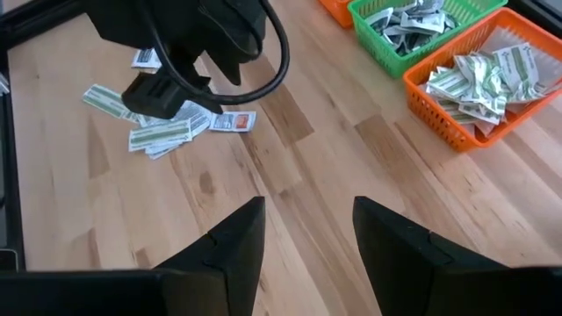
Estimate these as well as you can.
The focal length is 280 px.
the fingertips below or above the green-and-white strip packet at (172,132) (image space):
below
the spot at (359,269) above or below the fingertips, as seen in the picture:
below
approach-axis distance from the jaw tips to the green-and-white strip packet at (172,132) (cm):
28.1
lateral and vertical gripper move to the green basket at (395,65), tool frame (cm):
12.1 to the right; 4.1 up
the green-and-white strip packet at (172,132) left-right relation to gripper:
left
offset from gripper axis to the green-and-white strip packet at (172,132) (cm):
16.7 to the left; 4.9 down
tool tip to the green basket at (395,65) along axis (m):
0.261
